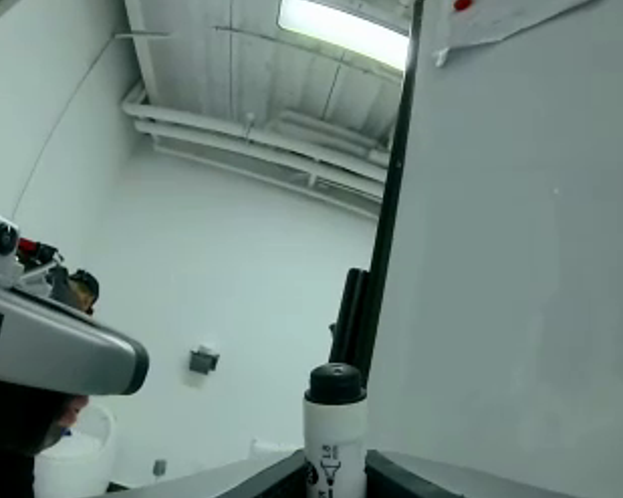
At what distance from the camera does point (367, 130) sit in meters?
2.22

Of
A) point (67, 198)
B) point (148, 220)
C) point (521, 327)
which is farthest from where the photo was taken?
point (148, 220)

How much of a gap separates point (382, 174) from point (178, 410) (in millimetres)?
2100

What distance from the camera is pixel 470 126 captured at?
0.24 metres

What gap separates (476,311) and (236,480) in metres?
0.16

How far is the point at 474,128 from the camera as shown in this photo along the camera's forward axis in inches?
9.22

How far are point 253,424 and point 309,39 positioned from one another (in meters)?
2.46

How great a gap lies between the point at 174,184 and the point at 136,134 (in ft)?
1.82

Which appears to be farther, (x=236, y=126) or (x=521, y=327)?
(x=236, y=126)

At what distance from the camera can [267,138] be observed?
2.04 meters

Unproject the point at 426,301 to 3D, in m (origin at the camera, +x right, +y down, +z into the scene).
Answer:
(0.080, 0.035, 0.200)

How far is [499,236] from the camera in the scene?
0.574 ft

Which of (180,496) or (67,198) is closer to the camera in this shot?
(180,496)

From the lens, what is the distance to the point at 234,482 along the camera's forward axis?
0.07 meters

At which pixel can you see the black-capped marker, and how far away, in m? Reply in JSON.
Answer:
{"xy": [331, 486], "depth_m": 0.069}

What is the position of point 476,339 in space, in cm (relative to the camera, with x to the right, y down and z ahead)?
(9.7, 5.1, 15.7)

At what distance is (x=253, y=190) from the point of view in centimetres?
239.4

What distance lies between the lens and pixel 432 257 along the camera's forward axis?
21.3cm
